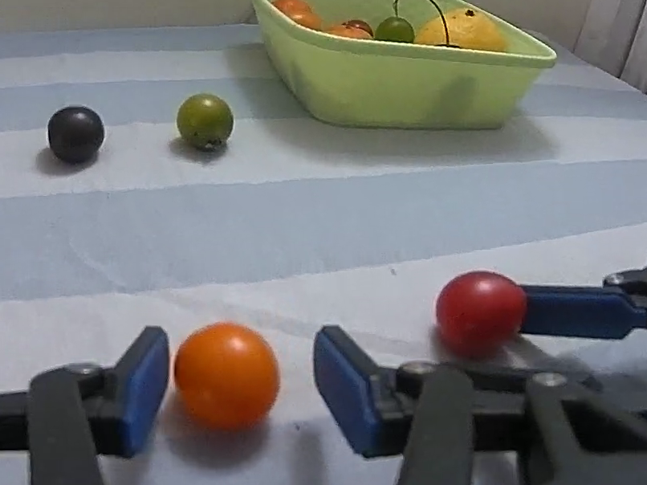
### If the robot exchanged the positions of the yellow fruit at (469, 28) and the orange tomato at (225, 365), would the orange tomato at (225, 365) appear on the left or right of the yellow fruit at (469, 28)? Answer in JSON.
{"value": "right"}

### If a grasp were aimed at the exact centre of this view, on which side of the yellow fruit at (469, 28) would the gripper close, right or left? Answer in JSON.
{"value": "left"}

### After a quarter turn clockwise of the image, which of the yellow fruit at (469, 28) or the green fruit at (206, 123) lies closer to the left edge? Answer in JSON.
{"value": "the green fruit"}

